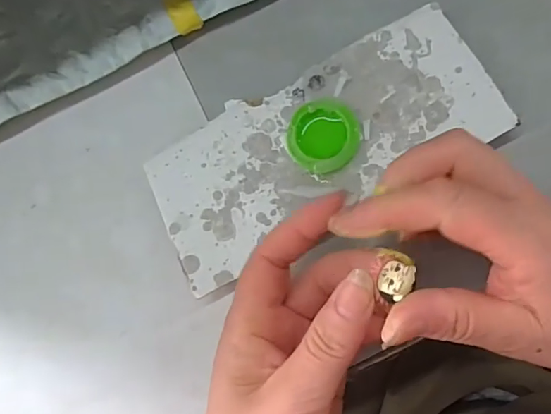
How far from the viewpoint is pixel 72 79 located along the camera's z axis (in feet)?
1.010

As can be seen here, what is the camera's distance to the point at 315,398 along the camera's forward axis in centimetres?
18.5

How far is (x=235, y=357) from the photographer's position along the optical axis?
0.205 metres

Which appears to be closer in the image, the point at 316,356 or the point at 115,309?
the point at 316,356

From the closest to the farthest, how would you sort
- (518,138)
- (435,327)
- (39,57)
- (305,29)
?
(435,327) → (518,138) → (305,29) → (39,57)

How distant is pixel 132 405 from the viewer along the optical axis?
28.2cm

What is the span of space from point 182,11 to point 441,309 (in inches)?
8.98

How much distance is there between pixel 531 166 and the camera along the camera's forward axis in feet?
0.812

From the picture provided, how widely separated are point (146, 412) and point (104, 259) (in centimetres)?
9.1

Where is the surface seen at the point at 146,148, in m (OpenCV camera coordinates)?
(-0.074, -0.034, 0.298)

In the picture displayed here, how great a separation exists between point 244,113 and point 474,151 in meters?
0.136

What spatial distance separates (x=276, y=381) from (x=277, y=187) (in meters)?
0.107

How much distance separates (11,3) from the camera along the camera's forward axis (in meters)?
0.331

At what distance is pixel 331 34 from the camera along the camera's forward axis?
0.277 m

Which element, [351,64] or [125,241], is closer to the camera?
[351,64]

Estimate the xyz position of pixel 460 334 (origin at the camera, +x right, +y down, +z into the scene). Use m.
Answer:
(0.072, 0.050, 0.175)

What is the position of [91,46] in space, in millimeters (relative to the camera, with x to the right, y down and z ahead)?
(-107, -95, 307)

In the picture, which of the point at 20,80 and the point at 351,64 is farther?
the point at 20,80

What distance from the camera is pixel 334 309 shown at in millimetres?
189

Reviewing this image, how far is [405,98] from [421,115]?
0.013 meters

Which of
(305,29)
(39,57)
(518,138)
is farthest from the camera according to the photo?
(39,57)

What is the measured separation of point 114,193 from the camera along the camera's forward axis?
0.303 metres

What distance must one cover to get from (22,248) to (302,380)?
206 mm
